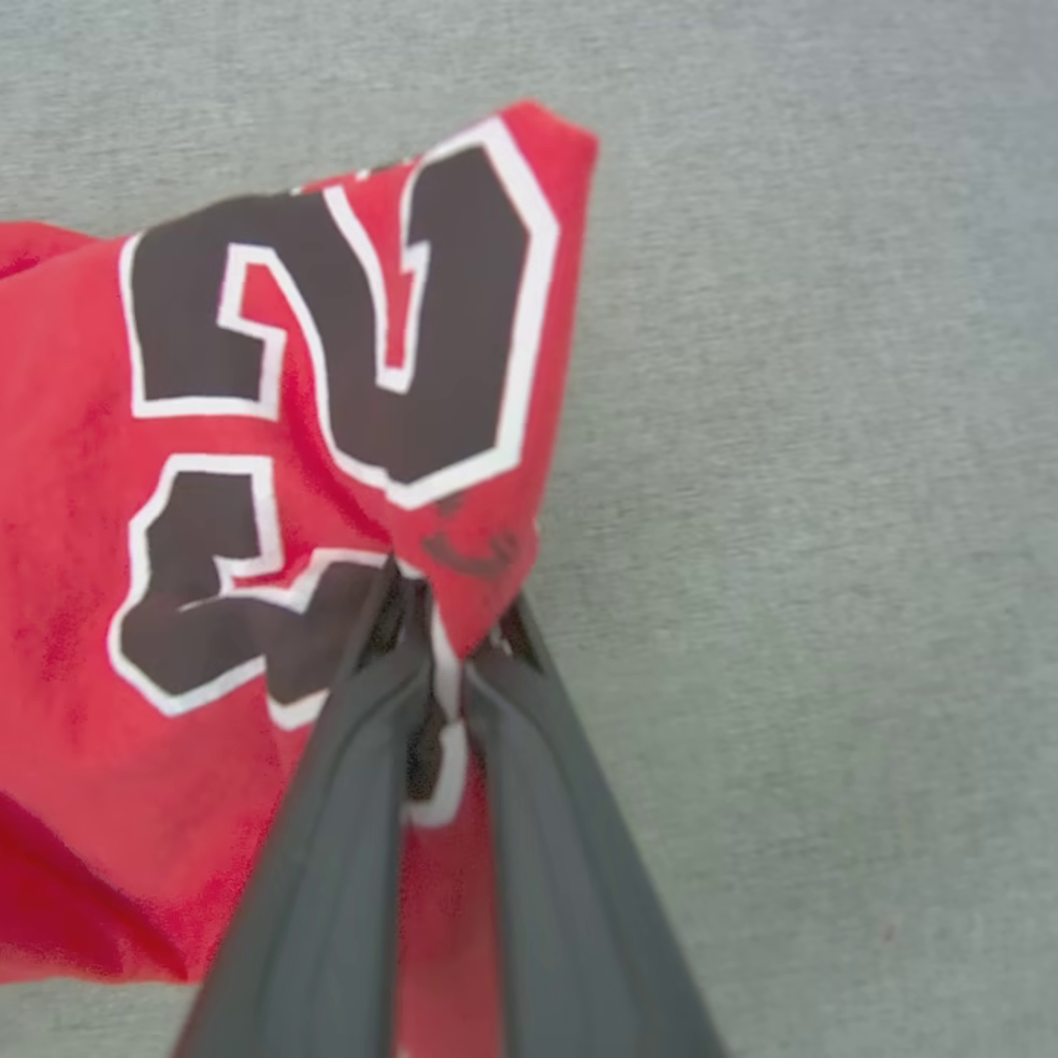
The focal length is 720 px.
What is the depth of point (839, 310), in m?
0.176
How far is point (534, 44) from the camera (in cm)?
18.9
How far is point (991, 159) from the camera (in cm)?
18.5
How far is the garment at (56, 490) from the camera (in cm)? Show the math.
True span ≈ 16.4 cm
Edge pixels: (36, 225), (93, 978)
Span in pixels = sqrt((93 - 36)^2 + (978 - 225)^2) = 755 px
Distance from the camera = focal length * true span / span in pixels = 720 * 16.4 / 755 = 15.6 cm
